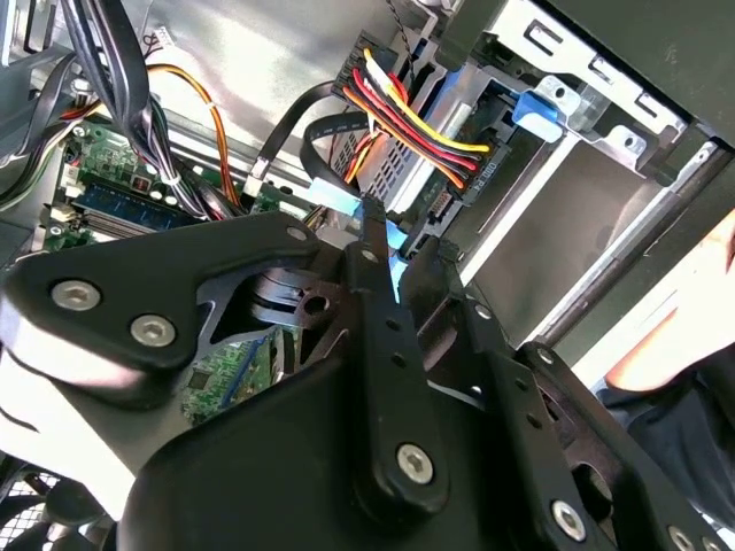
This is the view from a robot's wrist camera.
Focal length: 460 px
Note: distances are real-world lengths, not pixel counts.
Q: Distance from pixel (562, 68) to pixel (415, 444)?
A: 4.7 inches
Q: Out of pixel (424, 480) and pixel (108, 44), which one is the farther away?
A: pixel (108, 44)
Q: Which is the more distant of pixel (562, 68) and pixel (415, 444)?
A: pixel (562, 68)
